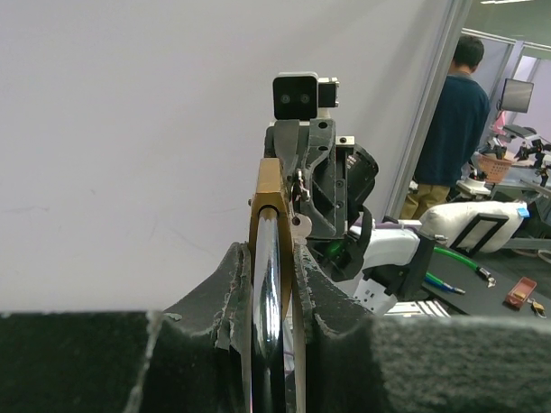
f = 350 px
Of the point at [261, 265] and the point at [284, 250], the camera is closer to the point at [261, 265].
The picture puts the point at [3, 86] at a depth of 22.6 inches.
The camera sees the point at [540, 96] at a depth of 112.0 inches.
The depth of the point at [100, 150] is 25.7 inches.
The point at [260, 382] lies at roughly 3.1 inches from the camera.
In camera coordinates, the point at [18, 198] has a depth of 26.0 inches.
The vector from the point at [261, 265] to the point at [284, 250] has a length of 0.9 inches.
